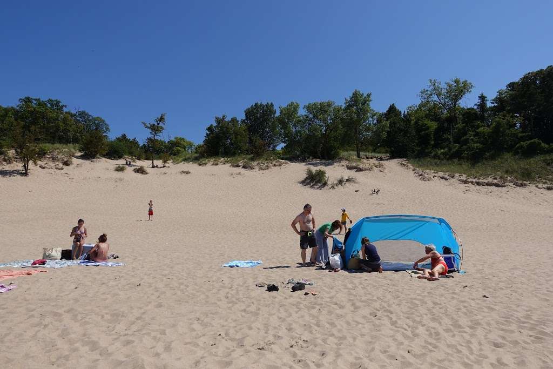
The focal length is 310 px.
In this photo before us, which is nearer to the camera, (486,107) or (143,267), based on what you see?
(143,267)

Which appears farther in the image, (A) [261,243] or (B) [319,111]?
(B) [319,111]

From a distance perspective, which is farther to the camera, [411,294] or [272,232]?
[272,232]

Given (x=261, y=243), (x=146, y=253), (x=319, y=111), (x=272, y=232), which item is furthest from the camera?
(x=319, y=111)

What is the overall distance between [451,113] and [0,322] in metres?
47.3

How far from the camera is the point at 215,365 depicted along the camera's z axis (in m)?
3.60

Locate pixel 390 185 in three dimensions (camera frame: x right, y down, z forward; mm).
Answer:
(10808, 103, 29141)

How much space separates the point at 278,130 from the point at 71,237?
30.3m

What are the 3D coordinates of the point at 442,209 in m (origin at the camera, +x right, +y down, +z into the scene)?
(11.98, 1.80, 22.19)

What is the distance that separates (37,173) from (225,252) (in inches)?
1094

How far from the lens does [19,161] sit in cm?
3011

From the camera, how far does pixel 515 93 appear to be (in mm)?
37969

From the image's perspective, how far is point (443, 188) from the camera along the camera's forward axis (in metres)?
27.6

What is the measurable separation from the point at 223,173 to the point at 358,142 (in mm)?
16564

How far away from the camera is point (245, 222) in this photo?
19.5 m

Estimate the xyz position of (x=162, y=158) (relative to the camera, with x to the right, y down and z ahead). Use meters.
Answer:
(-15.38, -3.56, 41.28)

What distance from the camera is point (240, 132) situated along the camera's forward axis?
41.9m

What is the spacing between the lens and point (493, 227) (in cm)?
1711

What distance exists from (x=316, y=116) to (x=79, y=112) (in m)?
69.2

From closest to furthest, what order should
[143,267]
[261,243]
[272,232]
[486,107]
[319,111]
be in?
[143,267] → [261,243] → [272,232] → [319,111] → [486,107]

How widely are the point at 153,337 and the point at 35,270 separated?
5.08 m

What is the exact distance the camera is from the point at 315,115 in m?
38.6

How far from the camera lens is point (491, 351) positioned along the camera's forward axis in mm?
3943
